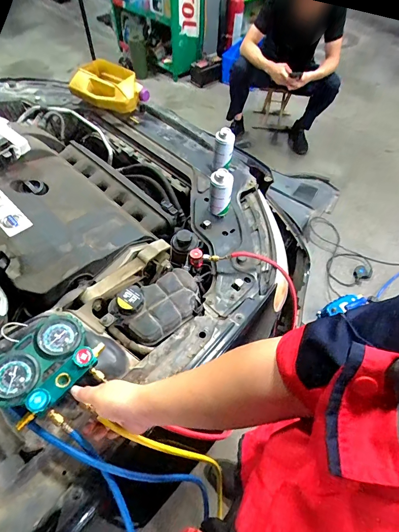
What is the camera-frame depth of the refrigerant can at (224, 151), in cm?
105.3
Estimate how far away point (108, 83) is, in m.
1.217
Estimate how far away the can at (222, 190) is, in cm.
90.2
